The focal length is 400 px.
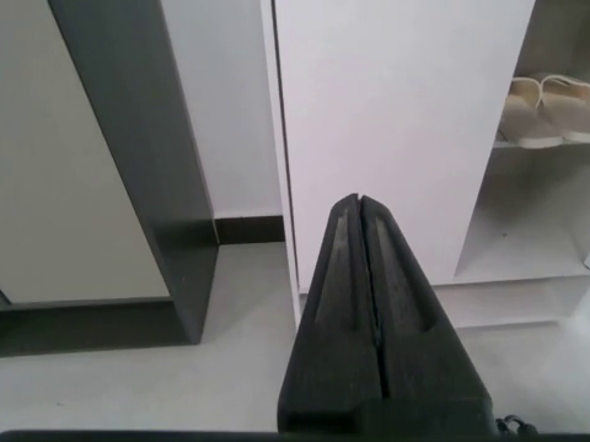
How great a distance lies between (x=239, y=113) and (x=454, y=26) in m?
0.422

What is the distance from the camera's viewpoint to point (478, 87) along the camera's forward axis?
16.19 inches

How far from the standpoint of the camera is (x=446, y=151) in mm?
461

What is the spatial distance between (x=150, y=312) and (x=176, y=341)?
0.070 m

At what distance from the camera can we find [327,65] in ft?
1.286

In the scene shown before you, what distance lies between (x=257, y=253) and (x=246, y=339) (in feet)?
0.665

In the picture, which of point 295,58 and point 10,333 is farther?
point 10,333

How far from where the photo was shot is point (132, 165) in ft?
1.609

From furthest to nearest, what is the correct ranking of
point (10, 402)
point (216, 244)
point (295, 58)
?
1. point (216, 244)
2. point (10, 402)
3. point (295, 58)

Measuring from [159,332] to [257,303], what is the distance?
177mm

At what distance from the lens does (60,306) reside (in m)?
0.632

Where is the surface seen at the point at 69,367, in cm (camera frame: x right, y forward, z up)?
(-37.2, 69.9, -24.4)

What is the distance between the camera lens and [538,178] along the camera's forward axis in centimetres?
74.8

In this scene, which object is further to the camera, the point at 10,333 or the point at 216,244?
the point at 216,244

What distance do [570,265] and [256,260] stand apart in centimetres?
56.6

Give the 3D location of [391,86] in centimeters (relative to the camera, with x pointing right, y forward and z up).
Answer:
(9.7, 40.8, 13.6)

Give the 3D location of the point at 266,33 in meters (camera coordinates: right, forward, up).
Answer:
(-0.026, 0.371, 0.168)

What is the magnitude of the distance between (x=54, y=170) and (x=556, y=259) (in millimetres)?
717

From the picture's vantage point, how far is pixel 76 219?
51.5 centimetres

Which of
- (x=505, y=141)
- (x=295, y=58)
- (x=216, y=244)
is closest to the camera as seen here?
(x=295, y=58)

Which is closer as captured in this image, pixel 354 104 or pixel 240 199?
pixel 354 104

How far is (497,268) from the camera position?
631 mm

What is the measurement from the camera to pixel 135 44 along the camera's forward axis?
0.515 meters
